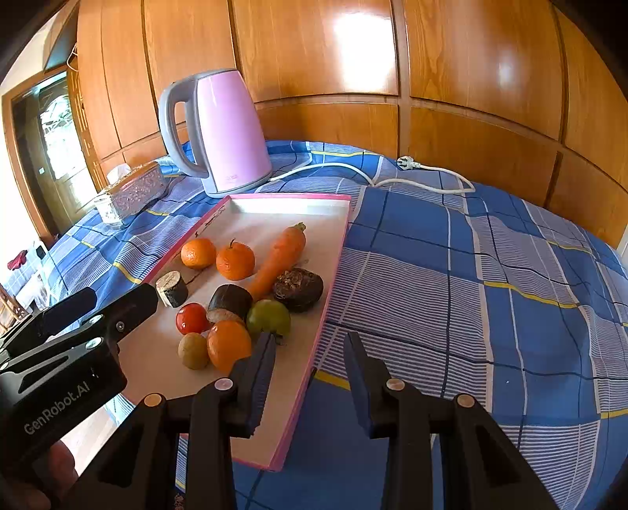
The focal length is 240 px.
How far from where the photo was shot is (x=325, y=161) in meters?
0.492

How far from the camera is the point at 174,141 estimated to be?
290 mm

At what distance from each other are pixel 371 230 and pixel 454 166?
12.28 inches

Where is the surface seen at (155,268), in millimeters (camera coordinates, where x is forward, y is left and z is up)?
(222, 164, 5)

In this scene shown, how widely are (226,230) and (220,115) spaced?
0.665ft

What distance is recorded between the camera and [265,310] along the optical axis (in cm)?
17.0

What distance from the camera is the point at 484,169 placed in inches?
14.75

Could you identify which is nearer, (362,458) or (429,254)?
(362,458)

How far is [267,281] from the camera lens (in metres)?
0.211

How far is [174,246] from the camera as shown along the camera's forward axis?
248 mm

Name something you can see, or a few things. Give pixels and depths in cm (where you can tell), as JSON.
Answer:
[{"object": "red tomato", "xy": [192, 319], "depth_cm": 17.9}, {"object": "green fruit", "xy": [269, 319], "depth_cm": 16.7}, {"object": "dark wrinkled fruit", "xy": [298, 289], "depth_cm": 19.0}, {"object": "pink-rimmed tray", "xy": [332, 271]}, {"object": "carrot", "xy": [280, 257], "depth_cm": 22.4}, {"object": "pink electric kettle", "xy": [220, 133], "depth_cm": 33.1}]

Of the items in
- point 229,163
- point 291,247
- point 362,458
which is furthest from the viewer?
point 229,163

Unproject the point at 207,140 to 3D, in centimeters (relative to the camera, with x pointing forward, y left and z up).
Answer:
(33.1, 16.8, 22.2)

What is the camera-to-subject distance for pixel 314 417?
0.451 feet

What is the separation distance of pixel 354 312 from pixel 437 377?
88mm

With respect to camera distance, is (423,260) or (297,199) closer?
(423,260)

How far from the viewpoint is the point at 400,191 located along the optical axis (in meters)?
0.342

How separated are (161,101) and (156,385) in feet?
1.247
